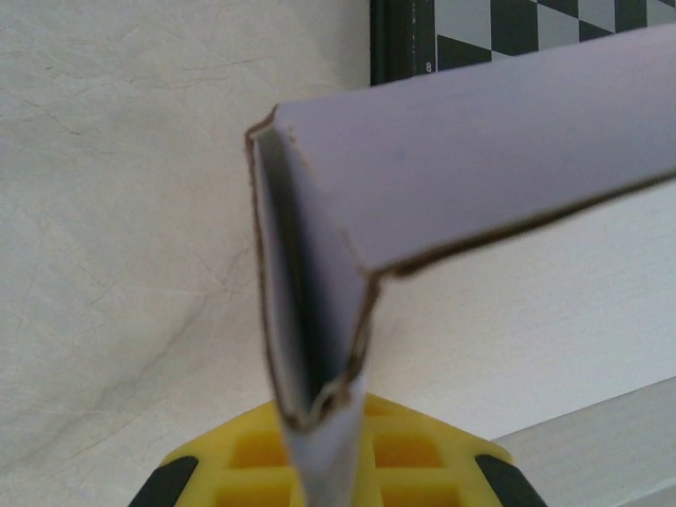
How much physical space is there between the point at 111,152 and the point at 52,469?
0.14 m

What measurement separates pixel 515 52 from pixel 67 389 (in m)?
0.30

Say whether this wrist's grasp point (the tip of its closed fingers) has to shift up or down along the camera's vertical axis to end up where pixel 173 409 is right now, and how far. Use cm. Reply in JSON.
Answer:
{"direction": "down", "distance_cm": 3.9}

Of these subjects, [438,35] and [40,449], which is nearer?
[40,449]

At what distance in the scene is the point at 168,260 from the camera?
0.653ft

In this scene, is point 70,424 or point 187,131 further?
point 187,131

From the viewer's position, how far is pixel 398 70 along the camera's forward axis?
22.6 cm

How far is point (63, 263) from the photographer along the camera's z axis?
18.1 centimetres

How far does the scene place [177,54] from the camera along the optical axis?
20.5 cm

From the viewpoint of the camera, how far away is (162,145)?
200 millimetres

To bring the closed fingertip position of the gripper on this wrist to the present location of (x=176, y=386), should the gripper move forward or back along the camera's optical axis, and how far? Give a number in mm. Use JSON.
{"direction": "forward", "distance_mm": 105}

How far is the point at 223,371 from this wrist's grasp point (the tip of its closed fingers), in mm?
130

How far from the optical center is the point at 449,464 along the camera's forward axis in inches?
2.38

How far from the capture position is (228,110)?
215mm

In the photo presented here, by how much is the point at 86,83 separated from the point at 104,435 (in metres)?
0.16

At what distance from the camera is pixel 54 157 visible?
181 millimetres

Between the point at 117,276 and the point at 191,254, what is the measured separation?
3.4 centimetres

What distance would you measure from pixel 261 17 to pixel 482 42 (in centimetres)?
12.6

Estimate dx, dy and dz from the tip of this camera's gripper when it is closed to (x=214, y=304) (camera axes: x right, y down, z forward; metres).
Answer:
(-0.059, -0.010, 0.115)

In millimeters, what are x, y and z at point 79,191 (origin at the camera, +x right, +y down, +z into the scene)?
(-113, -28, 185)

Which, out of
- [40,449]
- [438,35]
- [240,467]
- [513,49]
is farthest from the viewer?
[513,49]

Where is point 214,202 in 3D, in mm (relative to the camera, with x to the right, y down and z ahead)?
(-59, -27, 210)

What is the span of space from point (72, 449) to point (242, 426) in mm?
154

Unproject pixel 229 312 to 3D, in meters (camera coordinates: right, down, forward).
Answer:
(-0.052, 0.029, 0.210)

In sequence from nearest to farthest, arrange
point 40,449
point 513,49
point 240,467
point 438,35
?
point 240,467
point 40,449
point 438,35
point 513,49

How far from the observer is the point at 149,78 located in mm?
199

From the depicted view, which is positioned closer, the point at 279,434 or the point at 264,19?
the point at 279,434
